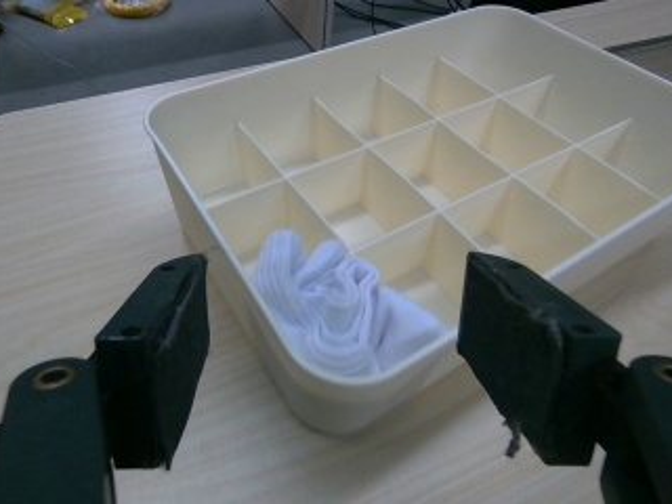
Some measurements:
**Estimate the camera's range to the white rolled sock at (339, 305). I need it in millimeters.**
185 millimeters

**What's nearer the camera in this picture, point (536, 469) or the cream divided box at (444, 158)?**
point (536, 469)

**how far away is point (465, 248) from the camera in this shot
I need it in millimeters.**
240 millimeters

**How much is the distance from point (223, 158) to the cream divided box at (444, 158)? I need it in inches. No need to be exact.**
6 inches

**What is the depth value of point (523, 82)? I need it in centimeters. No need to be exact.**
36 centimeters

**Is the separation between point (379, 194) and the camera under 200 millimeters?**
no

